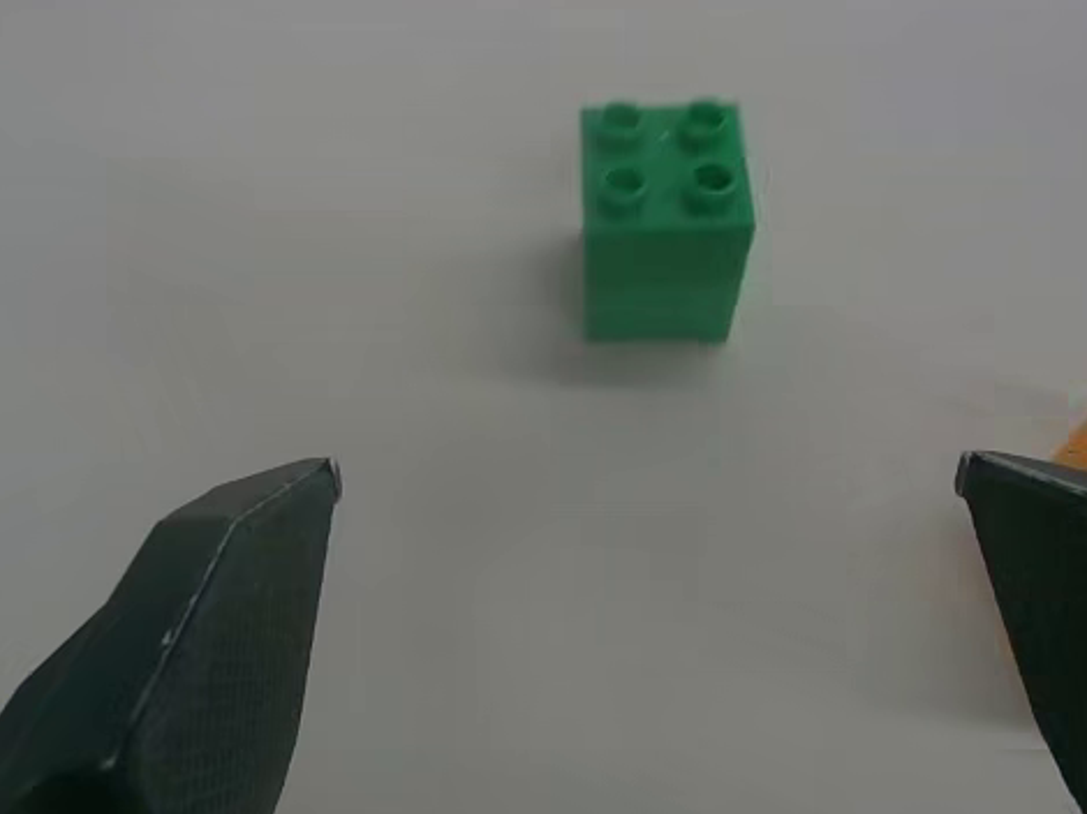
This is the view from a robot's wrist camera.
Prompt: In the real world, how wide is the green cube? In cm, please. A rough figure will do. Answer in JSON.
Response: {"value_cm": 3}

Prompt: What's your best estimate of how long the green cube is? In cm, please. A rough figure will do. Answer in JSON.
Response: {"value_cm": 4}

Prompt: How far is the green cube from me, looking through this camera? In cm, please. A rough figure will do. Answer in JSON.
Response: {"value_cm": 15}

